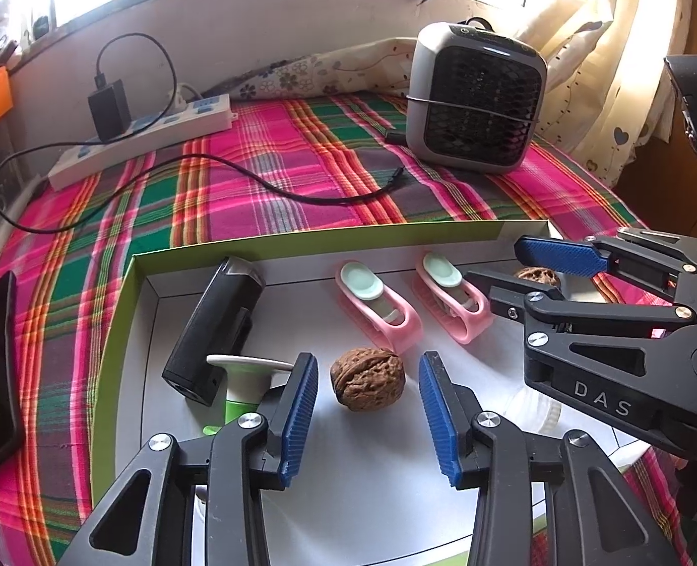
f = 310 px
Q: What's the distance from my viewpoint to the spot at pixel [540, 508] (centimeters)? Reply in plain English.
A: The spot at pixel [540, 508] sits 8.9cm from the camera.
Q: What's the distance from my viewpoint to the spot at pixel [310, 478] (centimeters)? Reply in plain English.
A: The spot at pixel [310, 478] sits 10.6cm from the camera.
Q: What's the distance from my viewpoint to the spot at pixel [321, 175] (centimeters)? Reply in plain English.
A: The spot at pixel [321, 175] sits 24.0cm from the camera.
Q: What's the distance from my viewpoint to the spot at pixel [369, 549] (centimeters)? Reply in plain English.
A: The spot at pixel [369, 549] sits 8.7cm from the camera.
